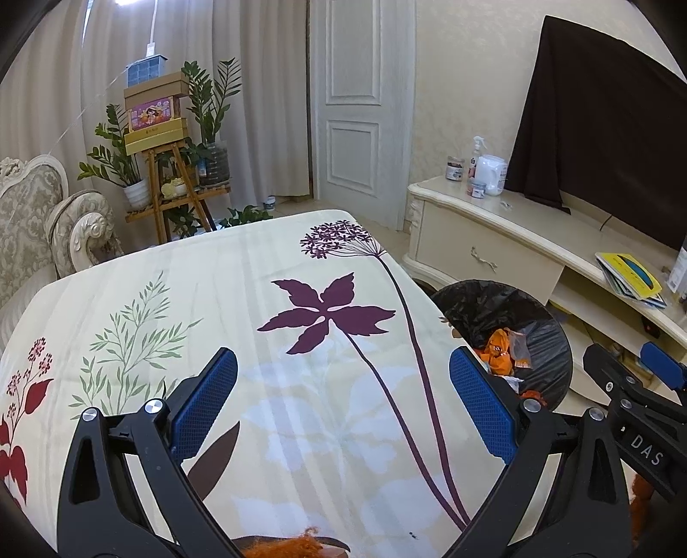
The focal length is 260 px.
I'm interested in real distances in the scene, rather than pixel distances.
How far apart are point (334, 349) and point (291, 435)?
9.1cm

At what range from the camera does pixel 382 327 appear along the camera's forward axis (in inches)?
10.16

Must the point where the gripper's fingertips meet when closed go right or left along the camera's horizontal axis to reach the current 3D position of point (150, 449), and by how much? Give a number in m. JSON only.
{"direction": "left", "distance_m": 0.051}

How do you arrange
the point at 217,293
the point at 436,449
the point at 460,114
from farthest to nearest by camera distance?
the point at 460,114
the point at 217,293
the point at 436,449

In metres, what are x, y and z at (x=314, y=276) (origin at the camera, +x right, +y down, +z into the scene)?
(-0.038, -0.001, 0.330)

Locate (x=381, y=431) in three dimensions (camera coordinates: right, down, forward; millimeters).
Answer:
(28, 117, 175)

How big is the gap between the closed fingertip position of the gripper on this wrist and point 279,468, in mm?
115

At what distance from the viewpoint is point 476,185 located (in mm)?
899

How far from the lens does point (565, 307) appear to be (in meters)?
0.69

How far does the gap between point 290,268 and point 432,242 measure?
0.84m

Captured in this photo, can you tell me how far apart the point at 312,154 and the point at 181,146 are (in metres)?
1.34

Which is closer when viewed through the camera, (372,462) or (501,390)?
(501,390)

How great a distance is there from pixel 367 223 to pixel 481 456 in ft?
6.08

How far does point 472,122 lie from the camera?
44.51 inches

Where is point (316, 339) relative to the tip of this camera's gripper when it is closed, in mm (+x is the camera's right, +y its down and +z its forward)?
(-27, 25, 120)

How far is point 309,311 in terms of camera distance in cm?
28.1

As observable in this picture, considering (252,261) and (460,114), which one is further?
(460,114)

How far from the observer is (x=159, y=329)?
25.3 centimetres

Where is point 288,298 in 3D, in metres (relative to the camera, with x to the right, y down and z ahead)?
(-0.064, 0.024, 0.300)

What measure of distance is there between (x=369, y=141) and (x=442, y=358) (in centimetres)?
175.5

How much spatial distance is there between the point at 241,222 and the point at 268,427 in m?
1.35

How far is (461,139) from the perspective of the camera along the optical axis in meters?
1.23

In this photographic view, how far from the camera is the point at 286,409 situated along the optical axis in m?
0.19

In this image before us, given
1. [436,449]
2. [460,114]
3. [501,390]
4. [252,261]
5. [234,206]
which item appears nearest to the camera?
[501,390]

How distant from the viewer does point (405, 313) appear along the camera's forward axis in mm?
273

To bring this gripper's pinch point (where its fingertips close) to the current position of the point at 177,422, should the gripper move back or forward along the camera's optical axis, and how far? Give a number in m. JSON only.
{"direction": "back", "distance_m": 0.070}
